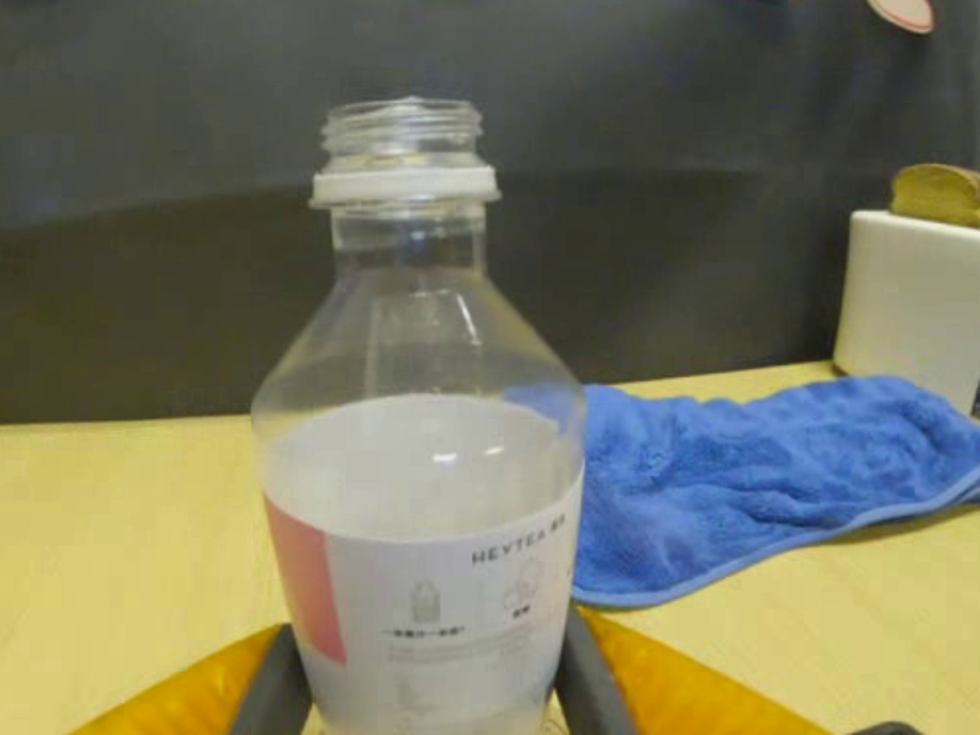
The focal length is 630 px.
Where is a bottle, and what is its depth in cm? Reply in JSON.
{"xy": [421, 402], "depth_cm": 9.5}
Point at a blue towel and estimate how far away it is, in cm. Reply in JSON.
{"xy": [730, 481], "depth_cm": 29.7}
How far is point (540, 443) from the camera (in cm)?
9.8
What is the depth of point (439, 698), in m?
0.103
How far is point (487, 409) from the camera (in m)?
0.096
